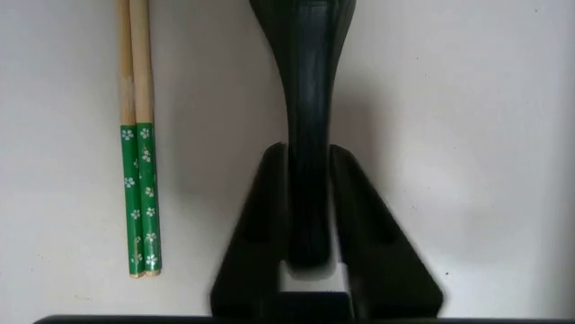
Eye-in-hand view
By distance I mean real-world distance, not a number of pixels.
Q: How far apart, point to point, are pixel (x=115, y=194) and pixel (x=146, y=293)? No need to be exact.
A: 0.06 metres
Q: How far apart, point to point, are pixel (x=320, y=271) and pixel (x=166, y=140)? No need to be exact.
A: 0.10 metres
Q: How far apart, point to point, are pixel (x=188, y=19) and pixel (x=168, y=288)? No need to be exact.
A: 0.14 metres
Q: Find the distance between pixel (x=188, y=19) and the camera. No need to be exact.
A: 0.14 metres
Q: What depth does the camera see pixel (x=115, y=194) at? No need to be exact.
A: 0.15 metres
Q: When you look at this picture and think about how far things are from the camera, which would you say is nearer, pixel (x=320, y=271) or pixel (x=168, y=288)?
A: pixel (x=320, y=271)
